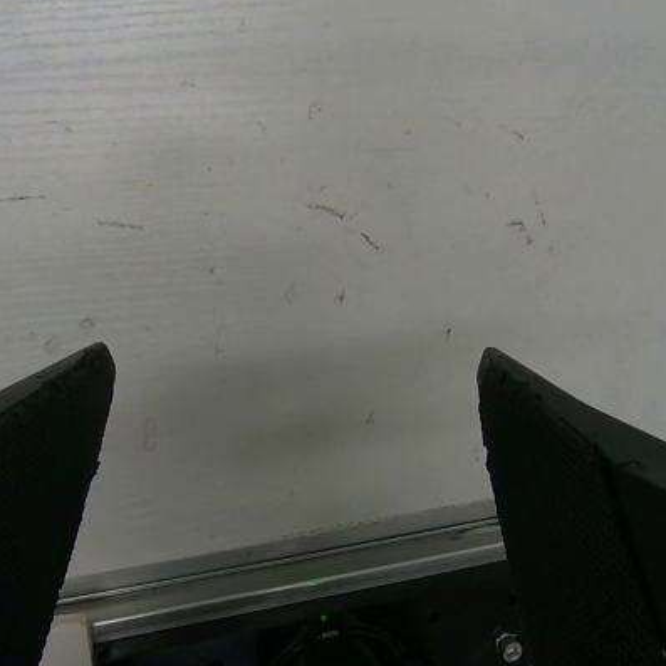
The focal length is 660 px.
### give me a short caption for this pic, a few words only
open gripper above a scuffed white surface

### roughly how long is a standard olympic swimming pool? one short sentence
an olympic swimming pool is 50 metres long.

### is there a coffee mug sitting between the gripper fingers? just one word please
no

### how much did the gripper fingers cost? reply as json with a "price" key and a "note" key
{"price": null, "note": "can't tell the price from a photo"}

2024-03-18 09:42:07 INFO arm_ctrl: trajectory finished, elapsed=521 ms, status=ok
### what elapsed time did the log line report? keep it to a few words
521 ms

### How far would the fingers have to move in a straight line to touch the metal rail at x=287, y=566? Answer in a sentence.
I'd put it at 177 millimetres.

